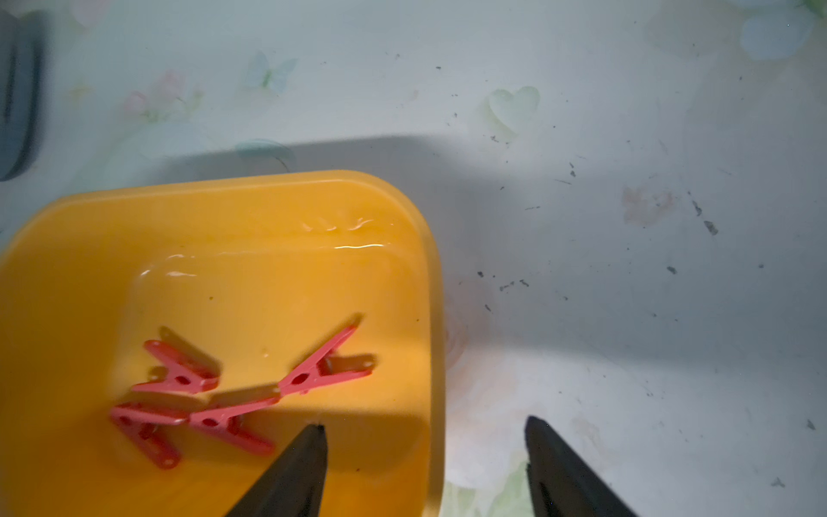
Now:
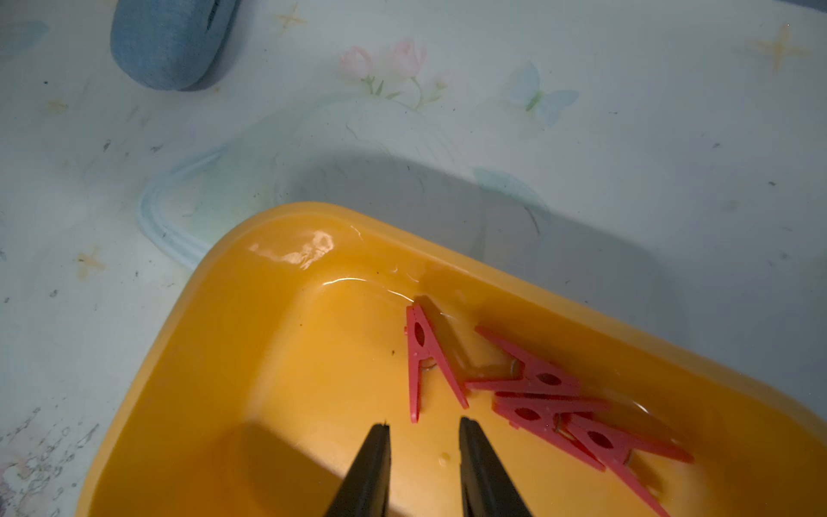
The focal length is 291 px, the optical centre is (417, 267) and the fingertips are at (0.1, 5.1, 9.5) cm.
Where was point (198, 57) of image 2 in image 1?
[6, 147]
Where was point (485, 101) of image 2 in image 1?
[233, 92]
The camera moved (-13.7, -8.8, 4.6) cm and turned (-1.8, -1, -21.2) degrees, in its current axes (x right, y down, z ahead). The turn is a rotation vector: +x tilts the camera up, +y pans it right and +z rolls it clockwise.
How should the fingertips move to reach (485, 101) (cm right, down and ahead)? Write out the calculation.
Match in image 1: (233, 92)
Lens distortion: small
With the camera's turn undone = (233, 92) rotated by (1.8, 1, 21.2) degrees = (314, 26)
Shift in x = 314 - 485 = -171 px
Pixels from centre = 314 - 417 = -103 px
Depth = (focal length * move right - pixels from centre * move ahead) / shift = (291 * (-13.7) - (-103) * 4.6) / (-171) = (-3986.7 - (-473.8)) / (-171) = -3512.9 / (-171) = 20.5 cm
Right of the camera ~ 4.8 cm
Down from the camera ~ -10.9 cm
Offset = (right, down, depth) - fingertips = (4.8, -10.9, 20.5) - (0.1, 5.1, 9.5) = (4.7, -16.0, 11.0) cm
Is that point where the fingertips would close? no
